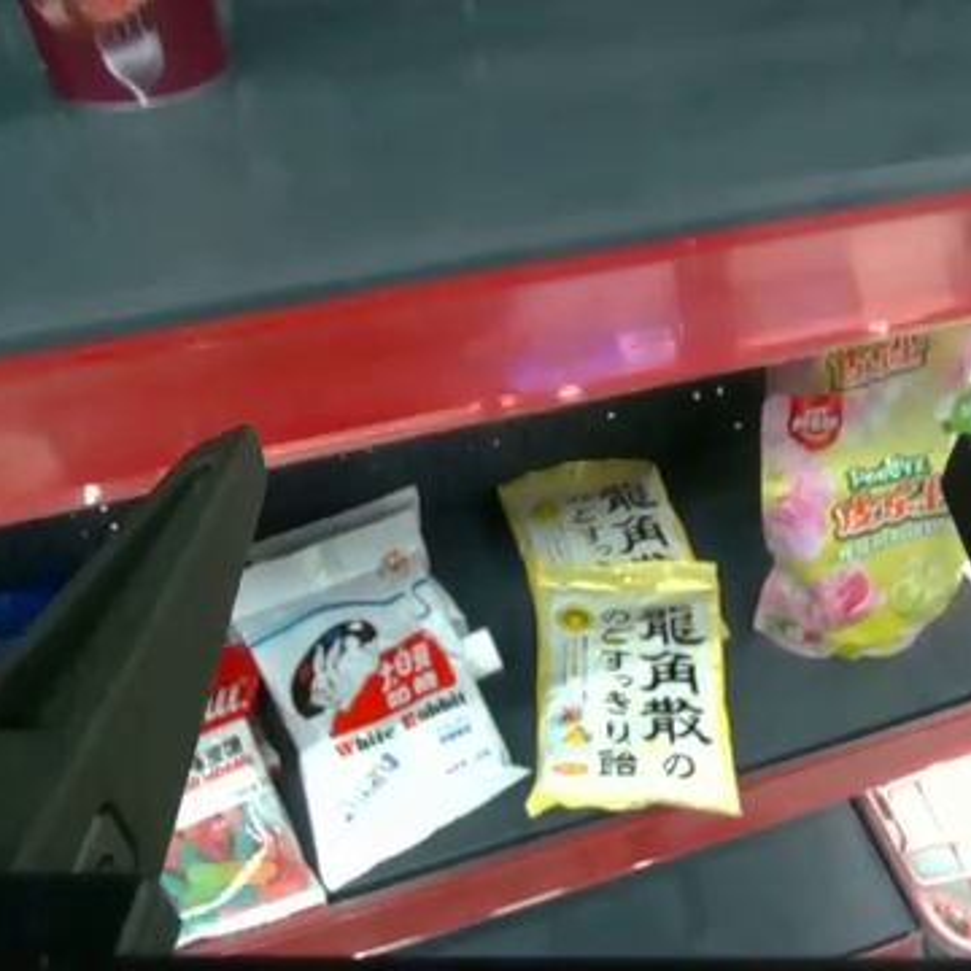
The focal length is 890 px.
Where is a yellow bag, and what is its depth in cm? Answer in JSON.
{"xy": [632, 645], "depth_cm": 61.7}
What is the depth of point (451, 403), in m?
0.244
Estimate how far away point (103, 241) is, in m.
0.248
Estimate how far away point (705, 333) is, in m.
0.256
